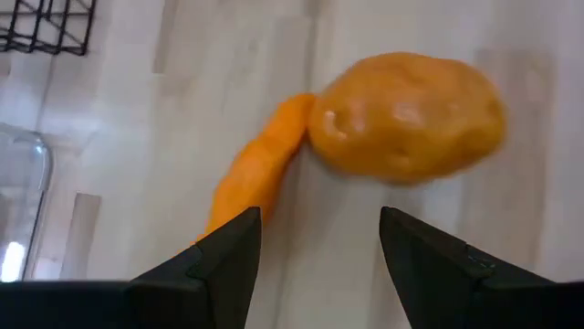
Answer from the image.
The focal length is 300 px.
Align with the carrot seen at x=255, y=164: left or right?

Left!

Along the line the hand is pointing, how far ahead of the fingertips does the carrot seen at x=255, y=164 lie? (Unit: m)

0.06m ahead.

